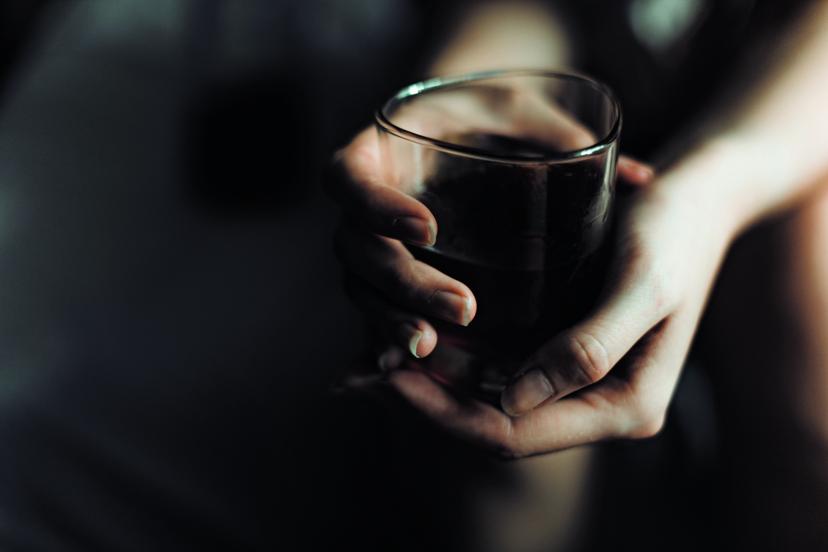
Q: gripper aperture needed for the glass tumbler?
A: 0.071 metres
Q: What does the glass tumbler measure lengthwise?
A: 0.105 metres
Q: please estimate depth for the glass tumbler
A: 0.222 metres
